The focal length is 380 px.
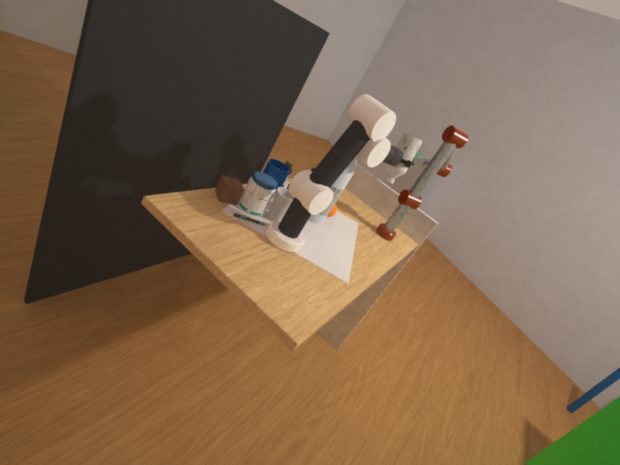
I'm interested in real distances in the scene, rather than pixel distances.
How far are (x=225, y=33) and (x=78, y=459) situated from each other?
1.424m

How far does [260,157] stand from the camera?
6.650 ft

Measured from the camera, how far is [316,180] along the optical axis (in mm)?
1056

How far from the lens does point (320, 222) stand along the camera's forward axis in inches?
54.55

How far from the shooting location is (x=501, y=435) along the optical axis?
2.191 meters

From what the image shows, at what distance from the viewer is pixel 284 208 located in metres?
1.203

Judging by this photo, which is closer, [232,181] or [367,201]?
[232,181]

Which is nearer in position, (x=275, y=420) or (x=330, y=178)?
(x=330, y=178)

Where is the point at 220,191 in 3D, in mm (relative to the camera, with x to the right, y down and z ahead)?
(-272, -124, 1170)

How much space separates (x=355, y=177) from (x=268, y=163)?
58.9 cm

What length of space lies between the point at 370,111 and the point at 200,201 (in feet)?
1.772

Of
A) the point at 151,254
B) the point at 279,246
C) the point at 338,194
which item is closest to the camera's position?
the point at 279,246

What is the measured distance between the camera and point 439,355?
2544 millimetres

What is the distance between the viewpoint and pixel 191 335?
5.531ft

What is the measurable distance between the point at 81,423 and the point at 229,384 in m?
0.537

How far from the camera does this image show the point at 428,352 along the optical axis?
250.5 cm

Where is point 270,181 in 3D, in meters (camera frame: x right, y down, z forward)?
(-0.123, -0.156, 1.182)

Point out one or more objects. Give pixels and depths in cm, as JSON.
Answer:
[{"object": "block", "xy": [229, 190], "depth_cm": 115.8}, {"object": "cup", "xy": [280, 204], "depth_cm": 119.4}, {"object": "bottle", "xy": [408, 153], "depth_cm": 126.8}, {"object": "jar", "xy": [258, 194], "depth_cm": 116.2}]
